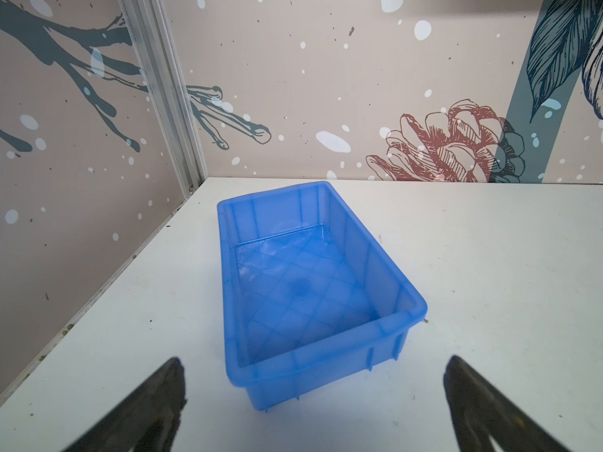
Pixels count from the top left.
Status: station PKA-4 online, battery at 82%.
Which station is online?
PKA-4
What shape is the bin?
It is rectangular with an open top.
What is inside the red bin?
The bin is blue, not red, and it is empty.
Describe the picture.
An empty blue plastic bin sits on a white surface in front of walls decorated with flowers and branches, with two dark gripper fingers at the bottom edge.
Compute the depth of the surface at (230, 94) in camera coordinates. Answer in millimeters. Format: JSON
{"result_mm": 443}
